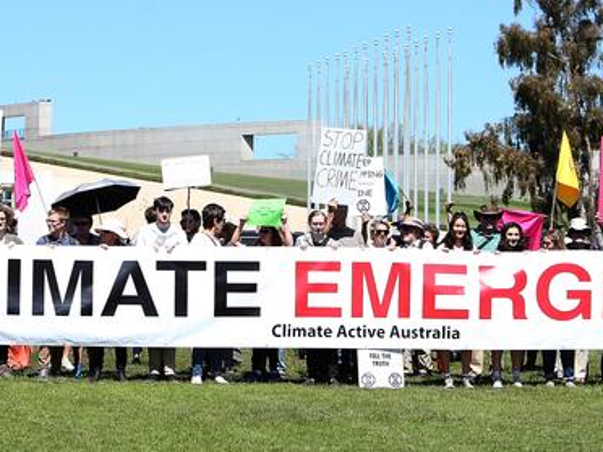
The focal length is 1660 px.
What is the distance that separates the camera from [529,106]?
60.6 meters

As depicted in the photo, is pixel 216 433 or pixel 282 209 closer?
pixel 216 433

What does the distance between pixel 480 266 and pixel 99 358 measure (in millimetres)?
3898

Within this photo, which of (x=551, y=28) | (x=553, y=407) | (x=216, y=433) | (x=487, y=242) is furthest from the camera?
(x=551, y=28)

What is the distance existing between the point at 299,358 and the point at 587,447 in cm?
935

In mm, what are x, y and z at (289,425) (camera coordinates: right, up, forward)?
(-90, -1481, 12364)

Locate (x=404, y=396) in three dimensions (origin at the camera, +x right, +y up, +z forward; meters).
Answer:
(0.94, -1.55, 15.11)

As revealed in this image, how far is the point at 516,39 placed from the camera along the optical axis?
2352 inches

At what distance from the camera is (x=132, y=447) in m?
11.0

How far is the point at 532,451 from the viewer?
11062mm

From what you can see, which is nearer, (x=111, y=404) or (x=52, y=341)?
(x=111, y=404)

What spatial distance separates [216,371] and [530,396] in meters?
3.20

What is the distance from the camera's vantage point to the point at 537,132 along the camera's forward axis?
6132 centimetres

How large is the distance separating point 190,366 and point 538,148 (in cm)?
4443

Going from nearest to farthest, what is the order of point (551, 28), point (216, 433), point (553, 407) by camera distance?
point (216, 433) < point (553, 407) < point (551, 28)

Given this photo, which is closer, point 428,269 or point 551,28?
point 428,269

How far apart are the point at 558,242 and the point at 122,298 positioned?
20.0 feet

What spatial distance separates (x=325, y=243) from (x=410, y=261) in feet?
3.02

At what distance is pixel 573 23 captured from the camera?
205 feet

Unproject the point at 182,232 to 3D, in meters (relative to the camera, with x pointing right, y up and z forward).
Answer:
(-1.20, -0.07, 16.83)

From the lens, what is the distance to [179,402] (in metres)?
14.0

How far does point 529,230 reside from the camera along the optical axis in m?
20.4

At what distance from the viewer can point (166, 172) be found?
20355mm
